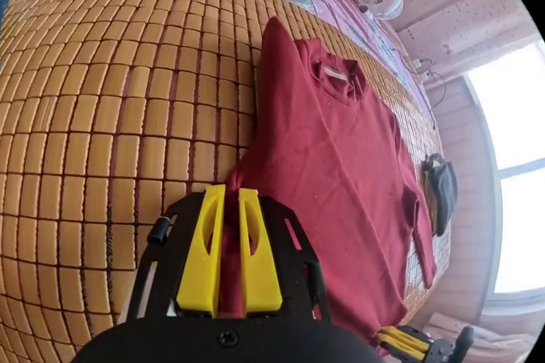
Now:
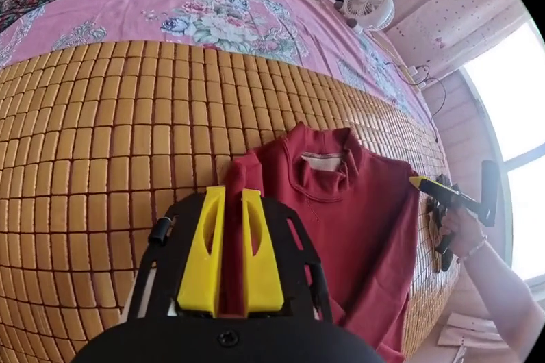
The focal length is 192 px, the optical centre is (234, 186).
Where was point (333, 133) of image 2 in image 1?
[342, 60]
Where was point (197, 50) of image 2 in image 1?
out of view
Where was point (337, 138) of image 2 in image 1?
[346, 65]
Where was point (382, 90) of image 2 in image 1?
[385, 61]
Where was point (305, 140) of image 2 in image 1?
[320, 52]
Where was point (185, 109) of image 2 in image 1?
[229, 6]
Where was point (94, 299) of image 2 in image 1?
[121, 92]
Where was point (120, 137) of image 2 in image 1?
[179, 5]
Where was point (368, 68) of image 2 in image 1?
[374, 43]
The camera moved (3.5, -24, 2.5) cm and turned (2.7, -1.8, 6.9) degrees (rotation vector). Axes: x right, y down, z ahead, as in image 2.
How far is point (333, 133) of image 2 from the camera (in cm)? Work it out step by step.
Same point in image 1: (342, 60)
Lens distortion: too large to triangulate
Depth ≈ 38.6 cm
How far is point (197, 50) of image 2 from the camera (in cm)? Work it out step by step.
Same point in image 1: out of view, so can't triangulate
Depth ≈ 34.1 cm
